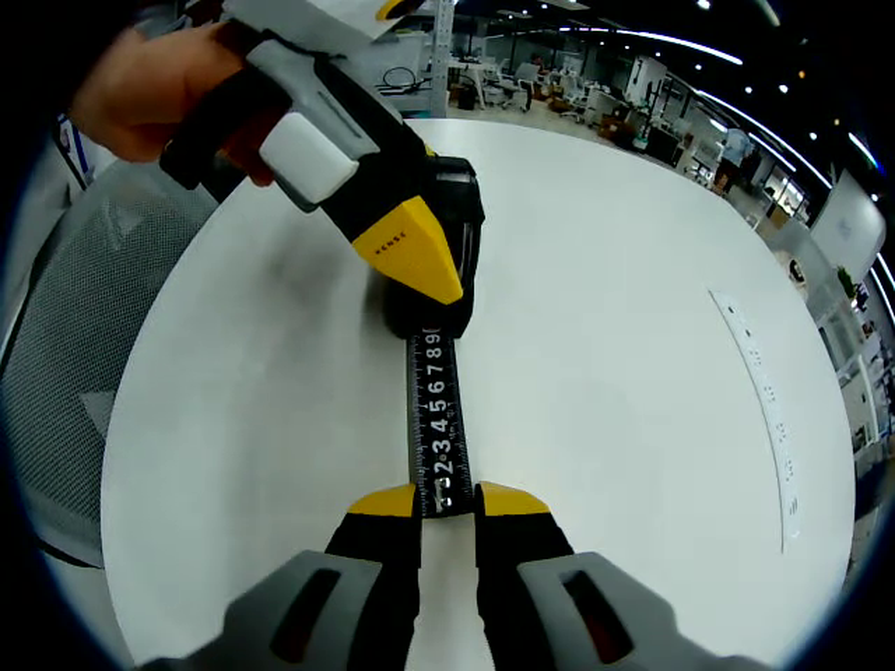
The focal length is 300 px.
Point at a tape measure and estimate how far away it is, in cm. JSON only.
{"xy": [439, 460], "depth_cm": 11.9}
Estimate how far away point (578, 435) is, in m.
0.14
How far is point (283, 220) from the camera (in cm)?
23.2
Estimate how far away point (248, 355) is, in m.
0.15
